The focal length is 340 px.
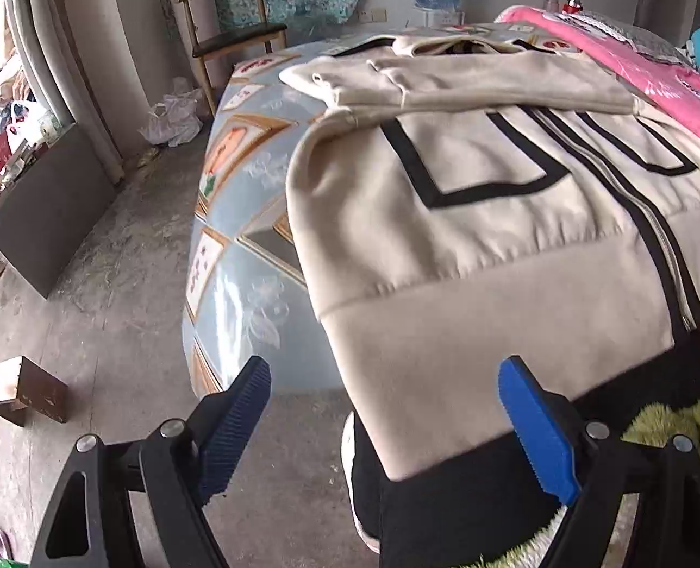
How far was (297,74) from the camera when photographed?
0.355 m

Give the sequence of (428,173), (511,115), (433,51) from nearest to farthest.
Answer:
(428,173) → (511,115) → (433,51)

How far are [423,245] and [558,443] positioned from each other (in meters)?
0.135

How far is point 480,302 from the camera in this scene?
16.2 centimetres

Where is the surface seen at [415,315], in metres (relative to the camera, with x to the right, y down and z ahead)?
(0.032, 0.015, 0.161)

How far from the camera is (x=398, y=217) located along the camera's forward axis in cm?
19.7

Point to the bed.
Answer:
(239,258)

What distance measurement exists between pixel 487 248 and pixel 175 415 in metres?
0.724

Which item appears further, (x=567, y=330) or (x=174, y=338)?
(x=174, y=338)

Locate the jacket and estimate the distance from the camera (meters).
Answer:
(489, 236), 0.180 meters

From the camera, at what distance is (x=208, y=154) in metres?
0.356

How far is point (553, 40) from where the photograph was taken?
0.465 meters

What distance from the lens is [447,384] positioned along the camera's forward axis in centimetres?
15.3

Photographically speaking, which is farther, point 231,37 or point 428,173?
point 231,37

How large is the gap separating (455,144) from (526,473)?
0.787 ft

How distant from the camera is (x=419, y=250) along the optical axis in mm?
181

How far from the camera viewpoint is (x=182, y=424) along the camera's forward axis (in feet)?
0.241

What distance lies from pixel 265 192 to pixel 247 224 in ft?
0.106

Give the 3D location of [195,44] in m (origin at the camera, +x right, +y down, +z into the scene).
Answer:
(-0.748, -1.091, 1.134)
